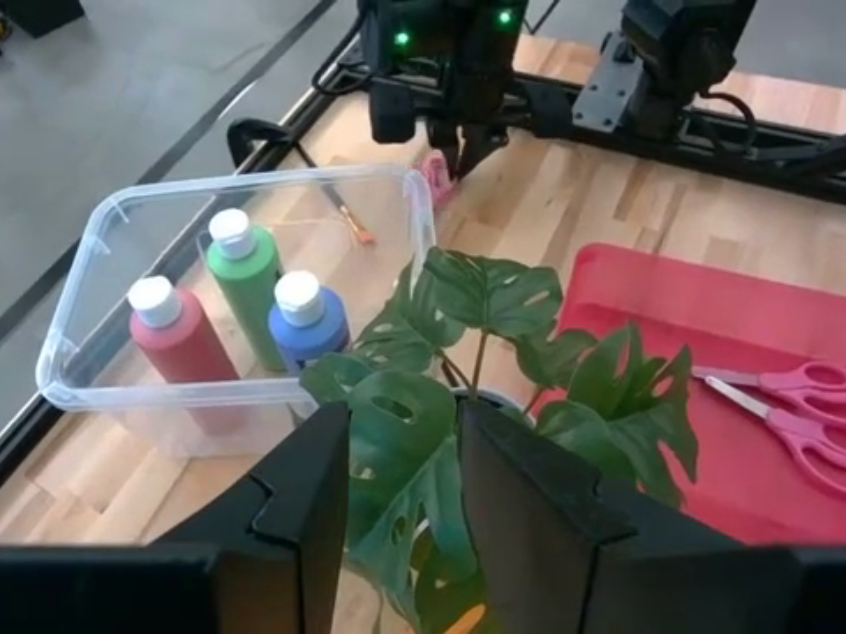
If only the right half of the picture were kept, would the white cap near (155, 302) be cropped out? yes
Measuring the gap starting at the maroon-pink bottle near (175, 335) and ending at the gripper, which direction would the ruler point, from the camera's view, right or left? right
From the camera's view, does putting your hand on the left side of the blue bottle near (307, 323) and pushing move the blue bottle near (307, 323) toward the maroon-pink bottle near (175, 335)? no
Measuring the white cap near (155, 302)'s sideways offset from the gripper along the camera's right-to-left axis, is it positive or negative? positive
